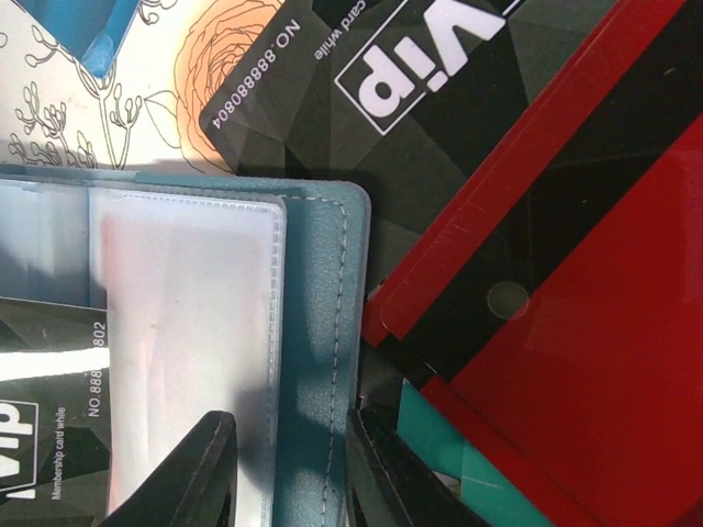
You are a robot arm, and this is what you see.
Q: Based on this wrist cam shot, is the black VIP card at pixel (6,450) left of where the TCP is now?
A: yes
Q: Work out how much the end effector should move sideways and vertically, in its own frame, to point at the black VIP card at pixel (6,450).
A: left by 7.5 centimeters, down by 2.3 centimeters
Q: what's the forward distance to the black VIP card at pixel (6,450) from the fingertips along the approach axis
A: 1.6 centimeters
